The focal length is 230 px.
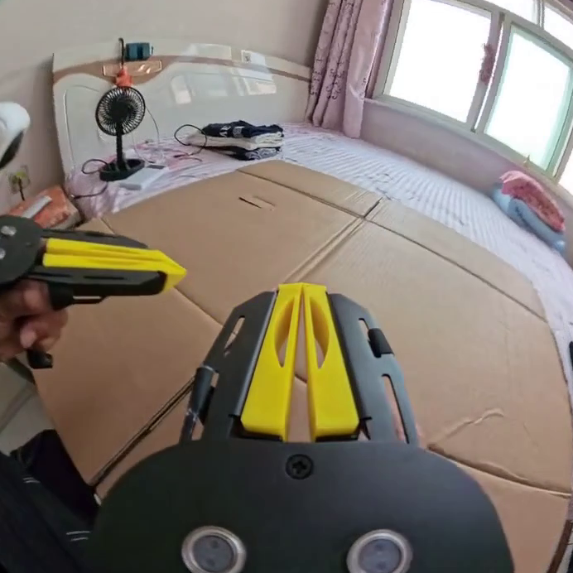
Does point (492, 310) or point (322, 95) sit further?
point (322, 95)

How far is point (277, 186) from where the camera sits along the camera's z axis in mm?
1015

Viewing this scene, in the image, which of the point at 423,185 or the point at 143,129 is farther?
the point at 423,185

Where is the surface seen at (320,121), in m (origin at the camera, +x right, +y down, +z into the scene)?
(0.480, -2.448, 2.899)

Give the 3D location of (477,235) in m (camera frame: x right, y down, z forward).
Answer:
(1.220, -0.334, 1.153)

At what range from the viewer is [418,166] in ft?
7.567

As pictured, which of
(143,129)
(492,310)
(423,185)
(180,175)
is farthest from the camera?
(423,185)

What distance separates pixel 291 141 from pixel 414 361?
85.35 inches

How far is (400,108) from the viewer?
2.368 meters

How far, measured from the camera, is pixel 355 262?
676 millimetres

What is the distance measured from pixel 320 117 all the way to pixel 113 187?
3.109 metres

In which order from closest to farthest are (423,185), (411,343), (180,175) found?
(411,343)
(180,175)
(423,185)

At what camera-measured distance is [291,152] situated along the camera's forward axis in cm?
166.6

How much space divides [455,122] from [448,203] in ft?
7.031

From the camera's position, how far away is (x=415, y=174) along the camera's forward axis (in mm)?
1920

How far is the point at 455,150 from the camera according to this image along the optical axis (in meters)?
2.248

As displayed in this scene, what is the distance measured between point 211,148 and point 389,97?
2955mm

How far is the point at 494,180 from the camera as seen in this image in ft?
6.818

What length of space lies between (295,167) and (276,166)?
0.368 ft

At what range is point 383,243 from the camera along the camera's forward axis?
78.5cm

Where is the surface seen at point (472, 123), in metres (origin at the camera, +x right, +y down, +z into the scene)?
(2.585, -2.329, 2.109)

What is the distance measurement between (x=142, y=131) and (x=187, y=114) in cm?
45.1
